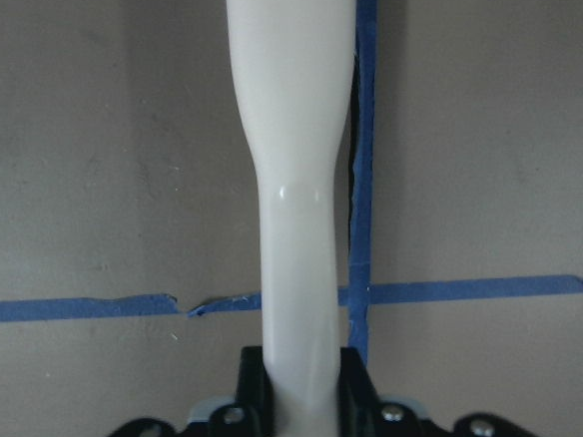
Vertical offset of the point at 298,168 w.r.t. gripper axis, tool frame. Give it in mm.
up: 73 mm
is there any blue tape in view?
yes, there is
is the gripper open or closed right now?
it's closed around the white object.
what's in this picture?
a long, smooth white object held up close by a black gripper, with a greyish surface marked with blue tape behind it.
